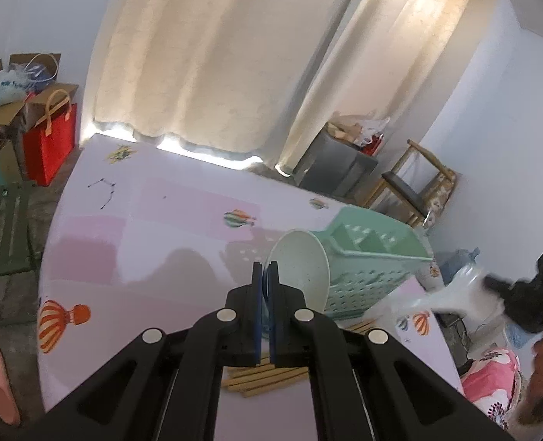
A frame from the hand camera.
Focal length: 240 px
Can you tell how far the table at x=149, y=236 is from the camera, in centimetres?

27.9 cm

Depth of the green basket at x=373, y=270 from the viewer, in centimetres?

22.2 cm

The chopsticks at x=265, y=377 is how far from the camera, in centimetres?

21.5 cm

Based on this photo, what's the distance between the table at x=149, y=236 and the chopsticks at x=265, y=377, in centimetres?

22.1 cm

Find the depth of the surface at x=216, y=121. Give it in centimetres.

127.5 cm

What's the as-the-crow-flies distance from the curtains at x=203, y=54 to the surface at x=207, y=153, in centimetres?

61.2 cm

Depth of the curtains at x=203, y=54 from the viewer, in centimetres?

97.9 cm

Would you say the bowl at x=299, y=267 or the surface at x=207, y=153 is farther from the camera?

the surface at x=207, y=153

